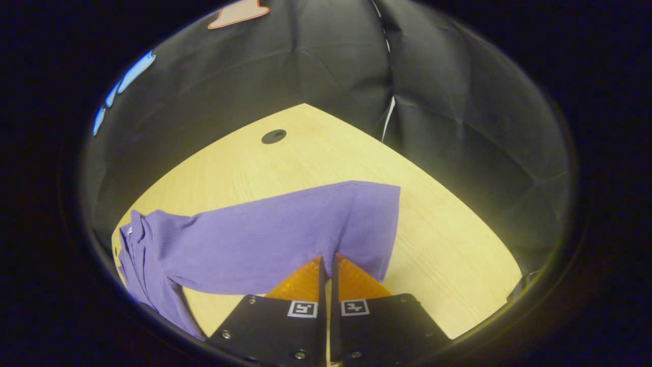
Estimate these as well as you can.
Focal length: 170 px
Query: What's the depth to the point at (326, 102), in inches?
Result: 16.9 in.
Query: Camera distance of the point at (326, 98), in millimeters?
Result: 417 mm.
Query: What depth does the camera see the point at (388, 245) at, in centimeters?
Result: 13.8 cm.
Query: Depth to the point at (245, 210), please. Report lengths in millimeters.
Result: 184 mm.
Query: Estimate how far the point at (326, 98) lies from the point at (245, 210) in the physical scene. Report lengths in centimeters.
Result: 41.7 cm.
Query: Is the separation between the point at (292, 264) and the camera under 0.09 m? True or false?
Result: False.
